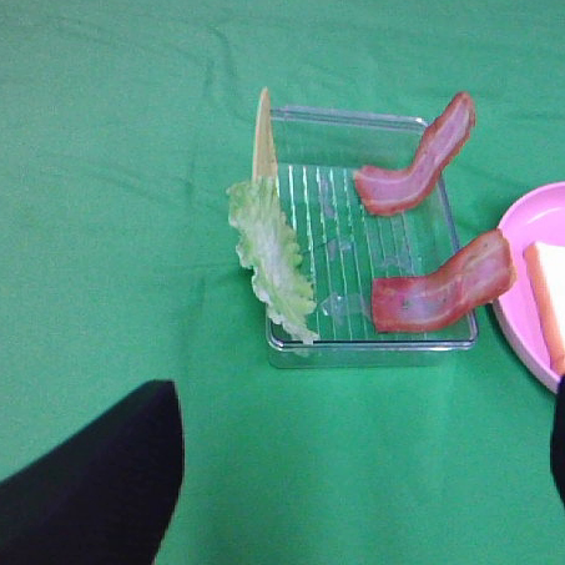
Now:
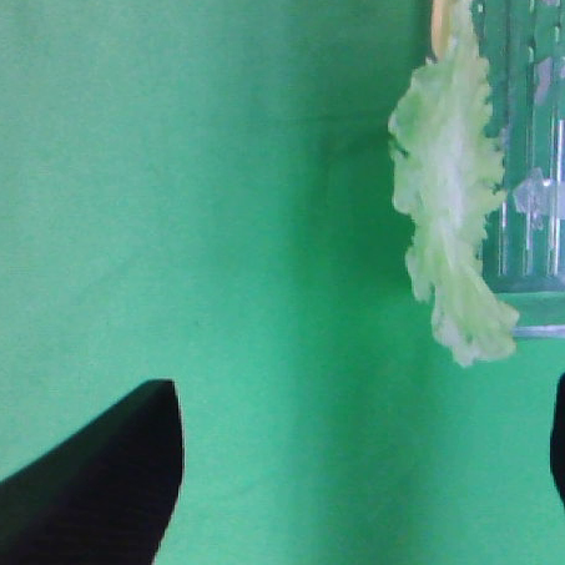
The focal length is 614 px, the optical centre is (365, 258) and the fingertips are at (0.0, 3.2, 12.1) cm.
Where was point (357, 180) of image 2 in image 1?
[223, 297]
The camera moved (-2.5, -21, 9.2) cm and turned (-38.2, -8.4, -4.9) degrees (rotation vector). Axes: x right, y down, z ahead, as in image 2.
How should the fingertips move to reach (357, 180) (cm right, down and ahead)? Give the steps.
Same point in image 1: (223, 297)
Lens distortion: small
Without the rotation = (223, 297) rotated by (38.2, 8.4, 4.9) degrees = (316, -172)
Shift in y = -172 − 180 = -352 px
Pixels from centre = -172 − 258 = -430 px
Depth = (focal length × move down − pixels from centre × move ahead) / shift = (614 × (-21) − (-430) × 9.2) / (-352) = (-12894 − (-3956)) / (-352) = -8938 / (-352) = 25.4 cm
Right of the camera = (x − centre x) × depth / focal length = (357 − 365) × 25.4 / 614 = -0.3 cm
Down from the camera = (y − centre y) × depth / focal length = (180 − 258) × 25.4 / 614 = -3.2 cm
From the fingertips = (right, down, depth) − fingertips = (-0.3, -3.2, 25.4) − (0.0, 3.2, 12.1) = (-0.3, -6.4, 13.3) cm
Between the fingers? no
